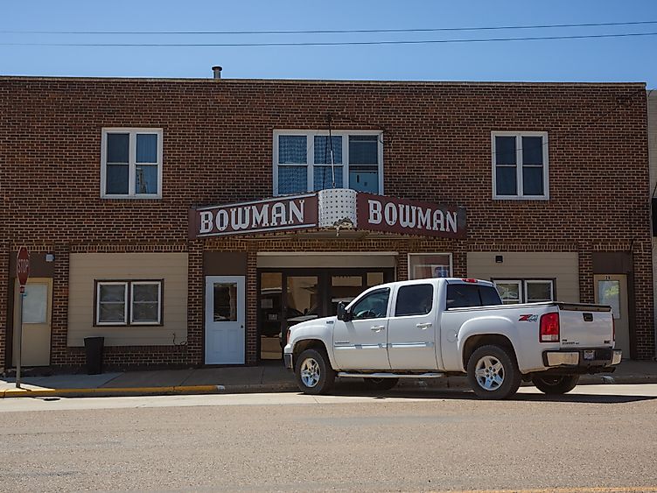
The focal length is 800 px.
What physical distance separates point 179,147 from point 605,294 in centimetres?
1094

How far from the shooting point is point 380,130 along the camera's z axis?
19425 millimetres

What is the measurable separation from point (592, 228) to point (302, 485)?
588 inches

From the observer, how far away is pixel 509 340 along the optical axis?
38.6 feet

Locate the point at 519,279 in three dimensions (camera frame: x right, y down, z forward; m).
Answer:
(4.61, 0.80, 19.43)

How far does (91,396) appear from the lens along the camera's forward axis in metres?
15.3

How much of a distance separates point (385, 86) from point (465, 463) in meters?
13.7

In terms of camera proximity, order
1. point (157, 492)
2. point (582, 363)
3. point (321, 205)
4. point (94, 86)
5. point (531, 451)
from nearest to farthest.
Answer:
point (157, 492) < point (531, 451) < point (582, 363) < point (321, 205) < point (94, 86)

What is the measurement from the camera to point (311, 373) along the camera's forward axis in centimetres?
1407

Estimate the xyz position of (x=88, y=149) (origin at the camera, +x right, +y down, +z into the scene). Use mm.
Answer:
(-5645, -2287, 18910)

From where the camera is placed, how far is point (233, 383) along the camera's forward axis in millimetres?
15723

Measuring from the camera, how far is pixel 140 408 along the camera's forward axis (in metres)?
12.2

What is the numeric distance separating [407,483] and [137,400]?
339 inches

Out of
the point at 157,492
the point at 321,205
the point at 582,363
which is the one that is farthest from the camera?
the point at 321,205

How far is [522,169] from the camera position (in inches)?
776

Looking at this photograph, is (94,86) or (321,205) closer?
(321,205)

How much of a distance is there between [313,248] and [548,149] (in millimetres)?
6241

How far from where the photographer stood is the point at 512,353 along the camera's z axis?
38.7 ft

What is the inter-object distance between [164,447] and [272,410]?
3.34 meters

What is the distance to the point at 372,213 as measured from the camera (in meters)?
16.4

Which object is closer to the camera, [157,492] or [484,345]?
[157,492]

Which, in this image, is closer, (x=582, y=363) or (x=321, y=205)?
(x=582, y=363)

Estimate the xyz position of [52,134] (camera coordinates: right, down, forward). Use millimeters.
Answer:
(-6516, -2639, 18923)
